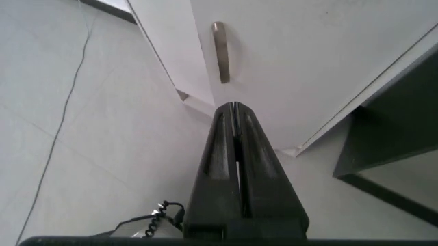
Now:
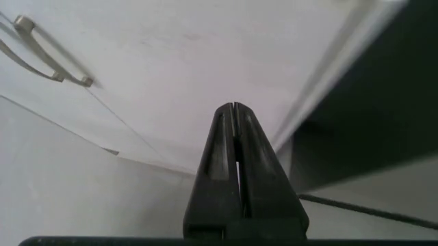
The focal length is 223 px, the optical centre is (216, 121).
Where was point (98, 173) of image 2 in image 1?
[167, 112]
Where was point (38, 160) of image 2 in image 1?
[121, 90]
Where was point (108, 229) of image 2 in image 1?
[167, 160]
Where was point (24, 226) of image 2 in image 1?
[102, 140]
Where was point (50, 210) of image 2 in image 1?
[124, 133]
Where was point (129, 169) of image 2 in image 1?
[194, 115]
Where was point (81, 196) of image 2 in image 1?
[150, 128]
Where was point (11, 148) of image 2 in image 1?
[102, 77]
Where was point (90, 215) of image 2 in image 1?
[154, 145]
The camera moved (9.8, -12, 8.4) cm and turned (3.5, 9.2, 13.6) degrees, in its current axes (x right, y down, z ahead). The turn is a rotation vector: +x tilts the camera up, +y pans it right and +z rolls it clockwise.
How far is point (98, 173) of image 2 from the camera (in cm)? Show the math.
Match in image 1: (167, 112)
Lens distortion: small
With the camera's turn undone = (167, 112) rotated by (-3.5, -9.2, -13.6) degrees = (129, 142)
Shift in x = 129 - 98 = 31 px
Pixels from centre = 129 - 216 = -87 px
Depth = (focal length * move right - pixels from centre * move ahead) / shift = (223 * 9.8 - (-87) * 8.4) / 31 = (2185.4 - (-730.8)) / 31 = 2916.2 / 31 = 94.1 cm
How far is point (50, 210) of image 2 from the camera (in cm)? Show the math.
Match in image 1: (124, 133)
Lens distortion: small
With the camera's turn undone = (124, 133) rotated by (-3.5, -9.2, -13.6) degrees = (86, 176)
Shift in x = 86 - 50 = 36 px
Pixels from centre = 86 - 216 = -130 px
Depth = (focal length * move right - pixels from centre * move ahead) / shift = (223 * 9.8 - (-130) * 8.4) / 36 = (2185.4 - (-1092)) / 36 = 3277.4 / 36 = 91.0 cm
